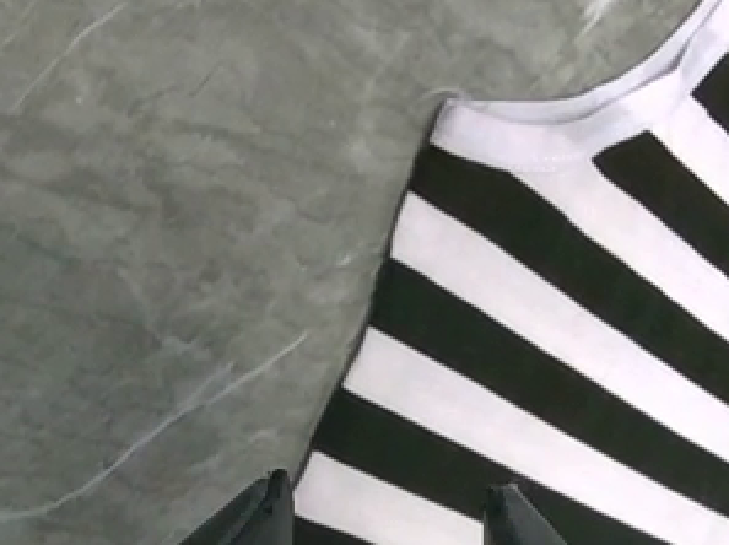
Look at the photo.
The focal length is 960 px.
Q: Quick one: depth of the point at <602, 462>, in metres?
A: 0.327 m
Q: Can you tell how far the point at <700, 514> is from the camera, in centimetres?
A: 36.0 cm
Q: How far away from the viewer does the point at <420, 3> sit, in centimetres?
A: 26.2 cm
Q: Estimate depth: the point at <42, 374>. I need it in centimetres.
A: 23.0 cm
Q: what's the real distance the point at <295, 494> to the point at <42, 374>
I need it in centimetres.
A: 7.9 cm
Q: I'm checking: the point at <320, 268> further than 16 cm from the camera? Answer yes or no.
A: yes
